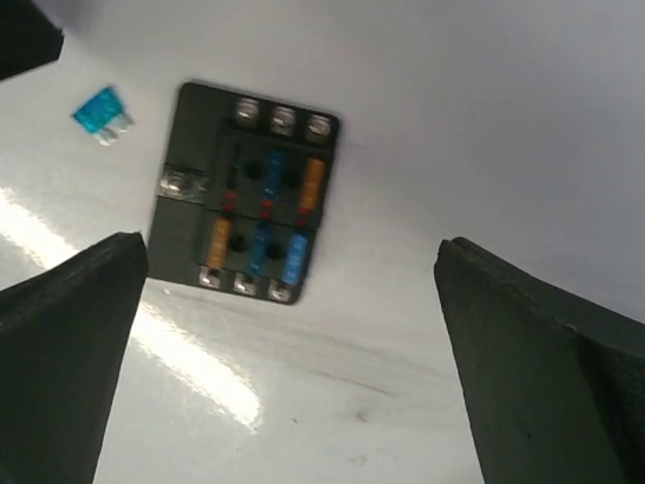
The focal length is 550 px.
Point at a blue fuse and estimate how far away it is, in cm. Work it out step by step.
Location: (104, 118)
Opposite edges: (90, 99), (120, 132)
Apparent size = √((120 − 90)² + (132 − 99)²) = 45 px
Actual size ≈ 1.8 cm
Distance from the camera = focal length × actual size / apparent size = 550 × 1.8 / 45 = 22.0 cm
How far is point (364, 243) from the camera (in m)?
0.243
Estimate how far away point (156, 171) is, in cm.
23.1
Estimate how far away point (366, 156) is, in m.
0.237
